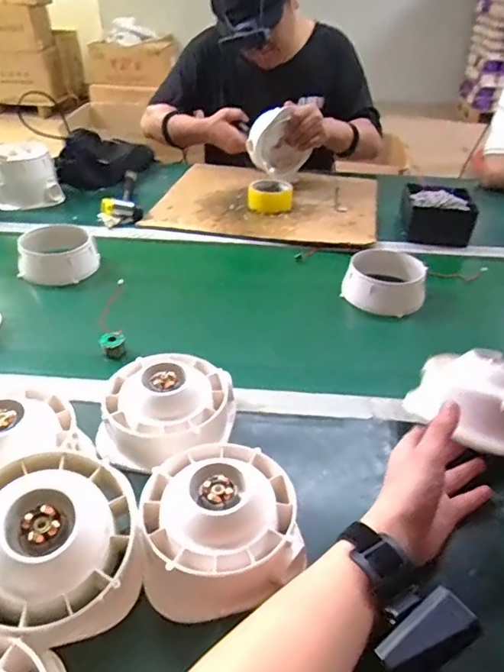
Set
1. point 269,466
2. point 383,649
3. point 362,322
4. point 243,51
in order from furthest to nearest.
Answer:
1. point 243,51
2. point 362,322
3. point 269,466
4. point 383,649

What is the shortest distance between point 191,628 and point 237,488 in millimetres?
110

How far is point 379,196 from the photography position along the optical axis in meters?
1.114

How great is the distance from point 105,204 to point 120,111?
4.008ft

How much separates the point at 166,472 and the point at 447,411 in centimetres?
25.3

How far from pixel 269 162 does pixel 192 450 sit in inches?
31.54

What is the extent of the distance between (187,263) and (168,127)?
0.585m

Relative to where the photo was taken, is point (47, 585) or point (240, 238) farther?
point (240, 238)

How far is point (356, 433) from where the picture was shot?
22.27 inches

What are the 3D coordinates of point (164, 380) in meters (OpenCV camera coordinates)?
(-0.090, 0.046, 0.522)

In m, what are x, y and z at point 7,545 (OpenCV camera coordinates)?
(-0.168, 0.144, 0.348)

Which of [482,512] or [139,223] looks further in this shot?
[139,223]

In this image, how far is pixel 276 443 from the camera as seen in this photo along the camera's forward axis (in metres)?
0.548

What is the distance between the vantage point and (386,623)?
351mm

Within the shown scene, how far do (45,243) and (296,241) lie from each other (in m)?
0.442

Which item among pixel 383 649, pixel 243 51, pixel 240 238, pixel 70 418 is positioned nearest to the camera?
pixel 383 649

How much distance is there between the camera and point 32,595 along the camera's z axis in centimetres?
34.9

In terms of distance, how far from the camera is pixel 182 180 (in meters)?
1.171

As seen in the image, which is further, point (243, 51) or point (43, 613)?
point (243, 51)

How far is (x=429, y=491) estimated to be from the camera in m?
0.404

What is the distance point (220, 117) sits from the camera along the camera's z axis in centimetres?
118.0

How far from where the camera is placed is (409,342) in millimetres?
750

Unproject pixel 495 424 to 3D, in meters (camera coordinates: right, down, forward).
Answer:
(0.229, 0.083, 0.479)
